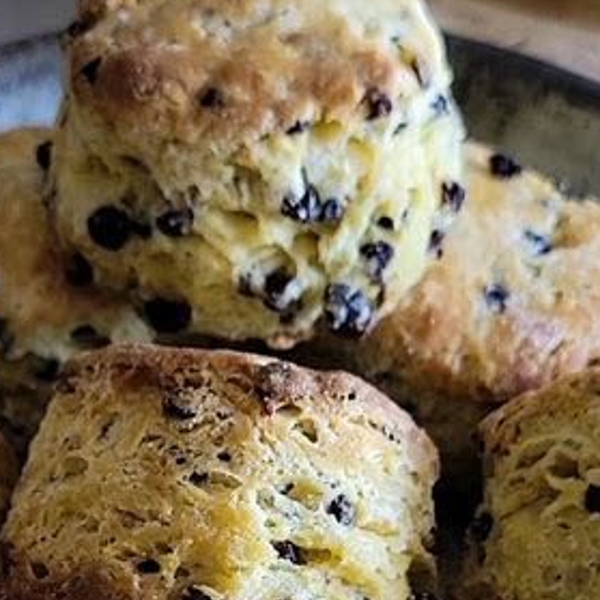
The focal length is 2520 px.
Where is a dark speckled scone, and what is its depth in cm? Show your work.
Position in the image: (231, 527)
Endpoints: (29, 459), (437, 596)
Size in pixels = √((437 − 29)² + (596 − 459)²) = 430 px
Physical size ≈ 6.1 cm
Distance = focal length × physical size ÷ size in pixels = 2520 × 6.1 ÷ 430 = 35.7 cm
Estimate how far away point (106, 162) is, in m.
0.389
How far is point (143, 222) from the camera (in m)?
0.387
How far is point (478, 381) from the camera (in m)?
0.406
